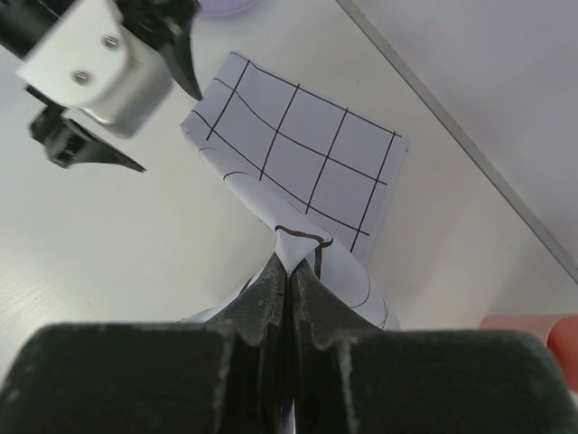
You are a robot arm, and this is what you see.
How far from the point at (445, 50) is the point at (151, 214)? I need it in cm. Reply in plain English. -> Roughly 47.8 cm.
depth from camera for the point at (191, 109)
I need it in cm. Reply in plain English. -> It's 49.7 cm away.
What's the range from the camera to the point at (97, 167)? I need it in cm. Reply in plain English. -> 46.0 cm or so.
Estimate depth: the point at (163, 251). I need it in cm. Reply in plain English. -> Somewhere near 45.4 cm.
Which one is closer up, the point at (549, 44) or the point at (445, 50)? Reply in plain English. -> The point at (549, 44), it seems.
